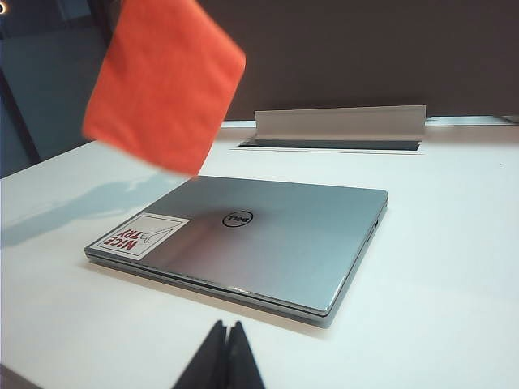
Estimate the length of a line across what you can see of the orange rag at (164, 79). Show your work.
Physical size ≈ 15.2 cm
Endpoints: (104, 58), (230, 102)
Size in pixels = √((230 − 104)² + (102 − 58)²) = 133 px
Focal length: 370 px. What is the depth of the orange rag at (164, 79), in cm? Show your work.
Depth = focal length × physical size ÷ size in pixels = 370 × 15.2 ÷ 133 = 42.3 cm
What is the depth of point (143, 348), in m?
0.320
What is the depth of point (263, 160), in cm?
70.8
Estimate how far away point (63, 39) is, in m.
2.322
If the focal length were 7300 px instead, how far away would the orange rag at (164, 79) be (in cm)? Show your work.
Depth = focal length × physical size ÷ size in pixels = 7300 × 15.2 ÷ 133 = 834.3 cm
